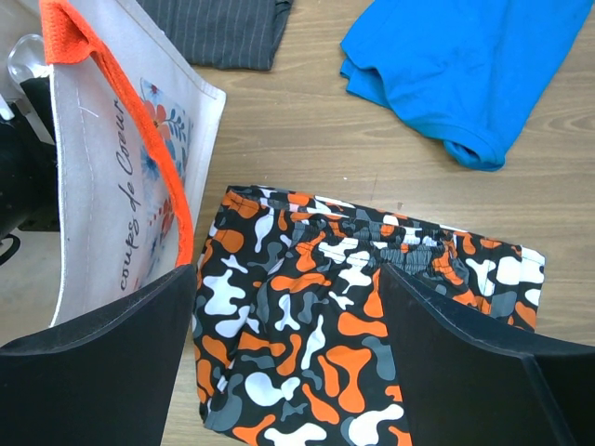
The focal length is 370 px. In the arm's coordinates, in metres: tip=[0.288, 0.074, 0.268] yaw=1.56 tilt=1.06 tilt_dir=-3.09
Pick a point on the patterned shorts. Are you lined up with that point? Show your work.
Patterned shorts: at (296, 366)
Going straight down, the gripper lands at: (318, 285)
Offset right in the image ≈ -0.025 m
Offset up in the image ≈ -0.082 m
Image right, in the arm's axes = (cos(yaw), sin(yaw)) = (cos(1.56), sin(1.56)) = (0.011, 1.000)
Image up, in the arm's axes = (-sin(yaw), cos(yaw)) = (-1.000, 0.011)
Move = offset right × image right + offset up × image up = -0.025 × (0.011, 1.000) + (-0.082) × (-1.000, 0.011) = (0.082, -0.026) m
Goal = tip + move = (0.288, 0.074) + (0.082, -0.026) = (0.370, 0.048) m
Length of the move = √(0.082² + (-0.026)²) = 0.086 m
Lined up (within 0.02 m)? 0.086 ≥ 0.02, so no
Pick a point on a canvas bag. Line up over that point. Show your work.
Canvas bag: at (137, 124)
Going straight down, the gripper lands at: (318, 285)
Offset right in the image ≈ -0.116 m
Offset up in the image ≈ 0.108 m
Image right, in the arm's axes = (cos(yaw), sin(yaw)) = (cos(1.56), sin(1.56)) = (0.011, 1.000)
Image up, in the arm's axes = (-sin(yaw), cos(yaw)) = (-1.000, 0.011)
Move = offset right × image right + offset up × image up = -0.116 × (0.011, 1.000) + 0.108 × (-1.000, 0.011) = (-0.109, -0.115) m
Goal = tip + move = (0.288, 0.074) + (-0.109, -0.115) = (0.179, -0.041) m
Length of the move = √((-0.109)² + (-0.115)²) = 0.158 m
Lined up before the move (within 0.02 m)? 0.158 ≥ 0.02, so no
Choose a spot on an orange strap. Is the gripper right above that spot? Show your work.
Orange strap: at (71, 41)
Going straight down, the gripper lands at: (318, 285)
Offset right in the image ≈ -0.113 m
Offset up in the image ≈ 0.121 m
Image right, in the arm's axes = (cos(yaw), sin(yaw)) = (cos(1.56), sin(1.56)) = (0.011, 1.000)
Image up, in the arm's axes = (-sin(yaw), cos(yaw)) = (-1.000, 0.011)
Move = offset right × image right + offset up × image up = -0.113 × (0.011, 1.000) + 0.121 × (-1.000, 0.011) = (-0.122, -0.112) m
Goal = tip + move = (0.288, 0.074) + (-0.122, -0.112) = (0.166, -0.038) m
Length of the move = √((-0.122)² + (-0.112)²) = 0.166 m
Lined up (within 0.02 m)? 0.166 ≥ 0.02, so no
